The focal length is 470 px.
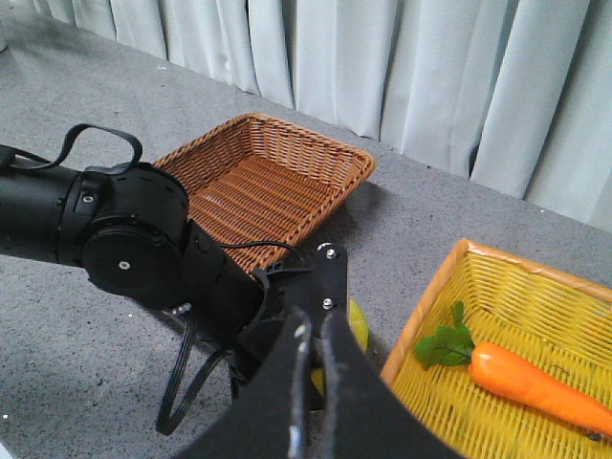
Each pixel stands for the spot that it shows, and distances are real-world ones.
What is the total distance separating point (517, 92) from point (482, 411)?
1.225 ft

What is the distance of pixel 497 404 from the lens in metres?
0.42

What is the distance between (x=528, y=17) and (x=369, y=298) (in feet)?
1.17

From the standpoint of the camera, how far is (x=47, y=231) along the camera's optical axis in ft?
0.82

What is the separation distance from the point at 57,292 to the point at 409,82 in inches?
21.18

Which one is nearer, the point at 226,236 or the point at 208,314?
the point at 208,314

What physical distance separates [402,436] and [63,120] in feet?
2.94

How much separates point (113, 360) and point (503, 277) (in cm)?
39.9

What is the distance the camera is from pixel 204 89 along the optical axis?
3.002 ft

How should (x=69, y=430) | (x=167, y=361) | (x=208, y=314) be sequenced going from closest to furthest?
1. (x=208, y=314)
2. (x=69, y=430)
3. (x=167, y=361)

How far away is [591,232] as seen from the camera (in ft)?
1.99

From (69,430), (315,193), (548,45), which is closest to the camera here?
(69,430)

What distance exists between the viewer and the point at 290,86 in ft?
2.71

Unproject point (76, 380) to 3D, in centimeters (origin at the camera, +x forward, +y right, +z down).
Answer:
(44.6, -22.0, 15.2)

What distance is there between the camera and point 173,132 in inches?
31.23

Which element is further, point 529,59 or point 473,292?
point 529,59

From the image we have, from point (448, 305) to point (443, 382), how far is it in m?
0.07

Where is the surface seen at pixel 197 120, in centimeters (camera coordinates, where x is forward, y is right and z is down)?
(82.1, -19.7, -17.2)

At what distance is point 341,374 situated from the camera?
8.3 centimetres

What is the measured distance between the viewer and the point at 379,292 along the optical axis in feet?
1.73

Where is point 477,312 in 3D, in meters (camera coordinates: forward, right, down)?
(0.494, 0.176, 0.097)

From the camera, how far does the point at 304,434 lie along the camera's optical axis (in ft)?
0.23
